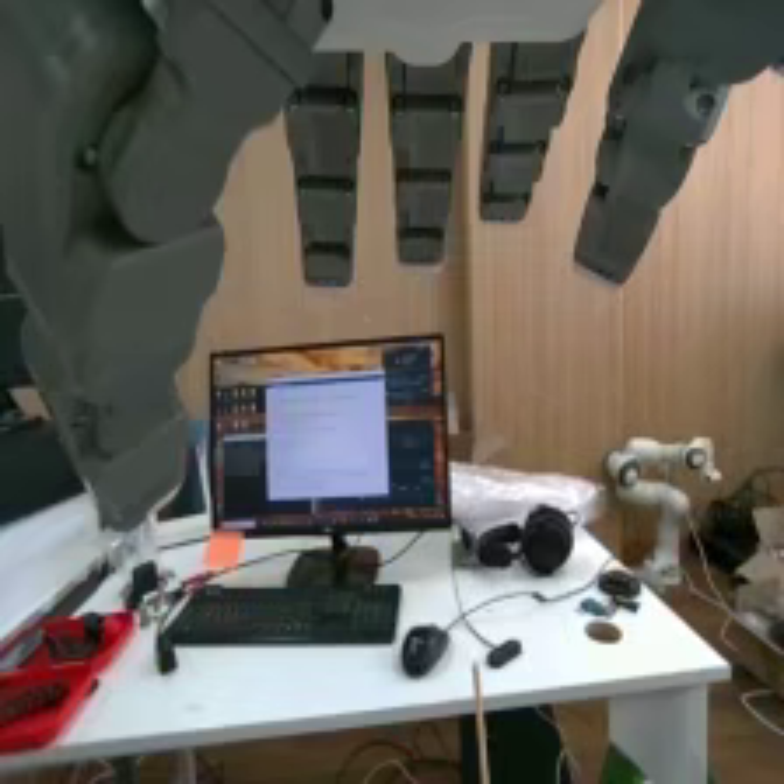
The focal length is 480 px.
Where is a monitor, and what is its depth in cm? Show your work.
Position in the image: (337, 439)
Edges: (210, 465), (444, 455)
Span in the image = √((444 - 210)² + (465 - 455)²) = 234 px
Actual span ≈ 52.1 cm
Depth = focal length × actual span / span in the image = 480 × 52.1 / 234 = 106.9 cm
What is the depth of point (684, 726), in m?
0.739
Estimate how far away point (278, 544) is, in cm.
122.2
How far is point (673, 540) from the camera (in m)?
2.467
